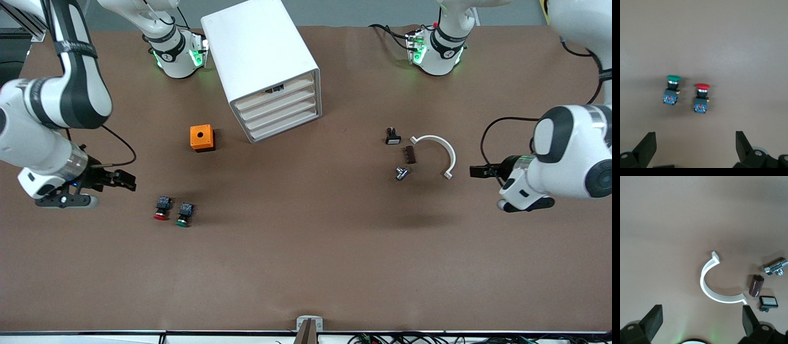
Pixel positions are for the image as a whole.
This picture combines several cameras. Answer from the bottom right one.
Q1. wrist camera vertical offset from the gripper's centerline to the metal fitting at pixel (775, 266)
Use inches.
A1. 1.3 inches up

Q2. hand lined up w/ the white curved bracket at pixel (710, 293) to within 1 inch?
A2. nope

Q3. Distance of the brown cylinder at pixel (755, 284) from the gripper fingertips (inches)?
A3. 9.5 inches

